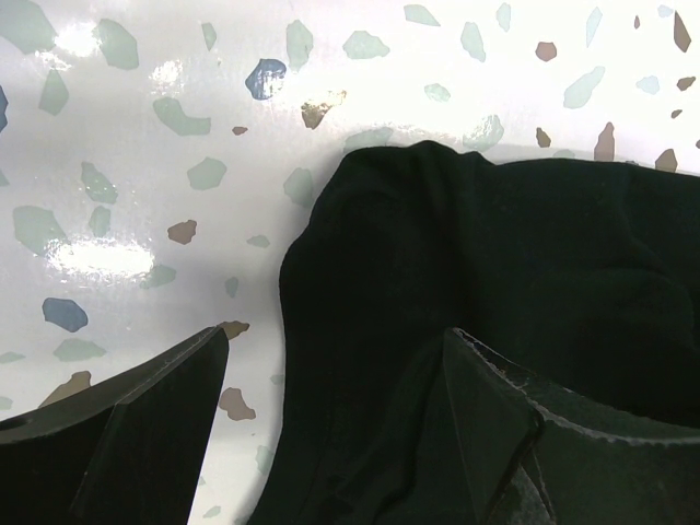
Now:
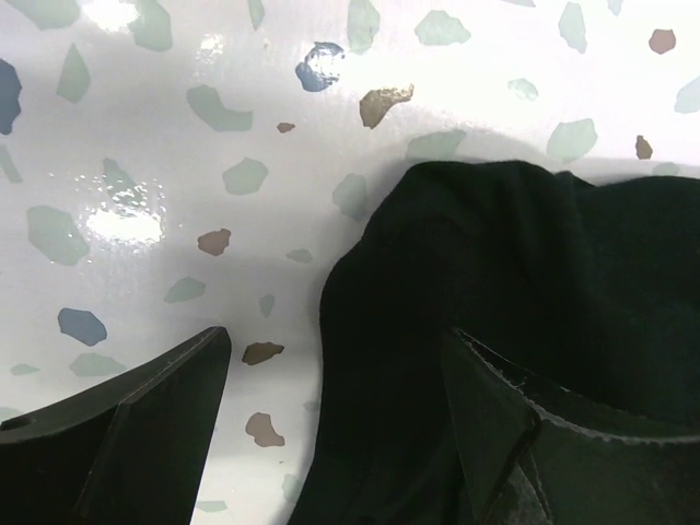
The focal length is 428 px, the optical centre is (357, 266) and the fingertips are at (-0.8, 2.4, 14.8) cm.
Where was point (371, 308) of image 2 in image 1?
[323, 284]
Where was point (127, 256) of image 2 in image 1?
[104, 248]
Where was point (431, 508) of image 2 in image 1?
[391, 465]
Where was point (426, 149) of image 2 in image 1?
[359, 143]
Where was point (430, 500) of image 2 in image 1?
[389, 459]
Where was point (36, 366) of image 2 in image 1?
[22, 354]
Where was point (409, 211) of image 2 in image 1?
[349, 196]
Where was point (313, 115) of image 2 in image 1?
[262, 119]
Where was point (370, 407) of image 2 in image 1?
[329, 375]
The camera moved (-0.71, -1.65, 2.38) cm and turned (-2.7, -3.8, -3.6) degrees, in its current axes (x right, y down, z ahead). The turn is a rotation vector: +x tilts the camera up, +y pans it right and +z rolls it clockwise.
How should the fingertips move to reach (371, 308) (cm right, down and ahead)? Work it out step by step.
Same point in image 1: (323, 284)
Lens distortion: small
With the camera's turn undone = (323, 284) rotated by (2.7, 3.8, 3.6) degrees = (351, 263)
Parallax in y = 263 - 308 = -45 px
Pixels from centre = 263 - 266 = -3 px
Depth = (focal length × move down - pixels from centre × move ahead) / parallax = (428 × (-1.65) - (-3) × 2.38) / (-45) = (-706.2 - (-7.14)) / (-45) = -699.06 / (-45) = 15.5 cm
Right of the camera = (x - centre x) × depth / focal length = (371 - 357) × 15.5 / 428 = 0.5 cm
Down from the camera = (y - centre y) × depth / focal length = (308 - 266) × 15.5 / 428 = 1.5 cm
Offset = (right, down, depth) - fingertips = (0.5, 1.5, 15.5) - (-0.8, 2.4, 14.8) = (1.3, -0.9, 0.7) cm
Between the fingers? maybe
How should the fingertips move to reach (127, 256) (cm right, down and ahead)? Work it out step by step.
Same point in image 1: (104, 248)
Lens distortion: small
With the camera's turn undone = (104, 248) rotated by (2.7, 3.8, 3.6) degrees = (142, 214)
Parallax in y = 214 - 256 = -42 px
Pixels from centre = 214 - 266 = -52 px
Depth = (focal length × move down - pixels from centre × move ahead) / parallax = (428 × (-1.65) - (-52) × 2.38) / (-42) = (-706.2 - (-123.76)) / (-42) = -582.44 / (-42) = 13.9 cm
Right of the camera = (x - centre x) × depth / focal length = (127 - 357) × 13.9 / 428 = -7.5 cm
Down from the camera = (y - centre y) × depth / focal length = (256 - 266) × 13.9 / 428 = -0.3 cm
Offset = (right, down, depth) - fingertips = (-7.5, -0.3, 13.9) - (-0.8, 2.4, 14.8) = (-6.7, -2.7, -0.9) cm
Between the fingers? no
